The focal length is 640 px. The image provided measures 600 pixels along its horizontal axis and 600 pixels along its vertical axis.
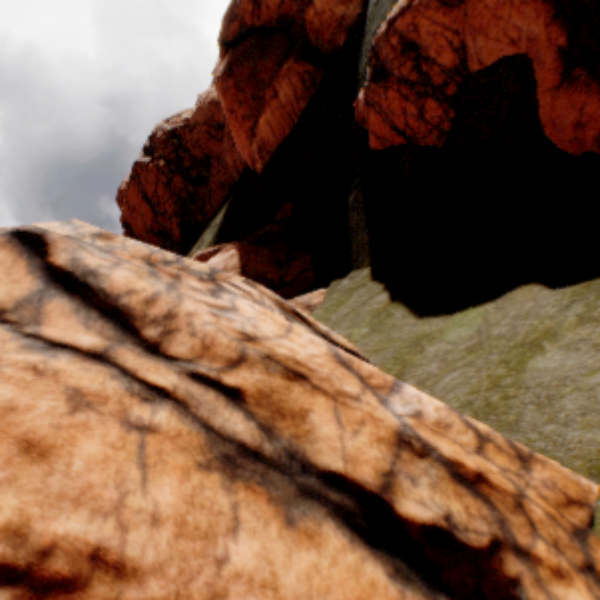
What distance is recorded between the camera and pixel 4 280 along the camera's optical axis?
6.44m

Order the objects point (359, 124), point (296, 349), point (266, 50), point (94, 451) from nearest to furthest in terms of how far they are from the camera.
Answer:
point (94, 451), point (296, 349), point (359, 124), point (266, 50)

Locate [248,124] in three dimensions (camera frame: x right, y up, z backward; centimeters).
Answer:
(-324, 1027, -3759)

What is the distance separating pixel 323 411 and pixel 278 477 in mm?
1244

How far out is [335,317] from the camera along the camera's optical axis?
20137 millimetres

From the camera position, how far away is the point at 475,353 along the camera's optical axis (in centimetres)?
1327

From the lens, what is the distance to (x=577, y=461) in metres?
9.01

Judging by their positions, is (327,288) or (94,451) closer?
(94,451)

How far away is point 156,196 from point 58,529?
53222 millimetres

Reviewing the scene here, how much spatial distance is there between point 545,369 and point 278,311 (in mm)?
4855

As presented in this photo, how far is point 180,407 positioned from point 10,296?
7.25 ft

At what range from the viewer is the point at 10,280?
6481 mm

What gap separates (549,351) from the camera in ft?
39.2

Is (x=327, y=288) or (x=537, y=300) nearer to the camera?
(x=537, y=300)

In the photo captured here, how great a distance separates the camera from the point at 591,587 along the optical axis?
23.0 ft

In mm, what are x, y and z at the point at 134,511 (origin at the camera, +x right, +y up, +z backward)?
(-1320, -1672, -4865)

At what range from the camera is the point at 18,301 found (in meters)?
6.33

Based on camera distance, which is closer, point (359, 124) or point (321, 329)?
point (321, 329)

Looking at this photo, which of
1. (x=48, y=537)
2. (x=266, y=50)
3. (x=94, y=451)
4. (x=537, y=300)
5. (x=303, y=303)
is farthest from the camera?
(x=266, y=50)

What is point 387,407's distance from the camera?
311 inches

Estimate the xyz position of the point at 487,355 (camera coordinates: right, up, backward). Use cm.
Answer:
(348, -108, -1294)

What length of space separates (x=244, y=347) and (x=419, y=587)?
2963 millimetres

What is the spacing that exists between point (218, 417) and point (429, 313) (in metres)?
11.1
